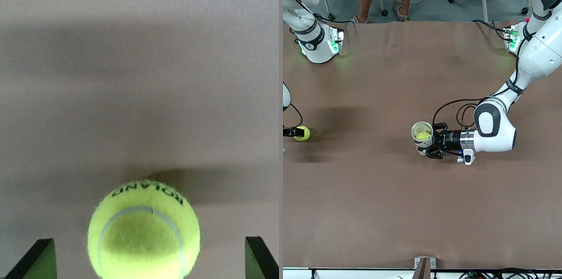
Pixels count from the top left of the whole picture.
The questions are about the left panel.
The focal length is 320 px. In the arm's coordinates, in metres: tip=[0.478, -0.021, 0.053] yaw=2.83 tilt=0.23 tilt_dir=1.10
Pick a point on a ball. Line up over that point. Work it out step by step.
Ball: at (143, 237)
Going straight down, the gripper lands at: (151, 237)
Gap right in the image ≈ -0.004 m
Gap up in the image ≈ 0.000 m
Image right, in the arm's axes = (cos(yaw), sin(yaw)) = (cos(2.83), sin(2.83)) = (-0.952, 0.307)
Image up, in the arm's axes = (-sin(yaw), cos(yaw)) = (-0.307, -0.952)
Move = gap right × image right + gap up × image up = -0.004 × (-0.952, 0.307) + 0.000 × (-0.307, -0.952) = (0.004, -0.001) m
Target = tip + move = (0.478, -0.021) + (0.004, -0.001) = (0.482, -0.022) m
Length of the move = √(0.004² + (-0.001)²) = 0.004 m
Lined up before the move (within 0.02 m)? 0.004 < 0.02, so yes
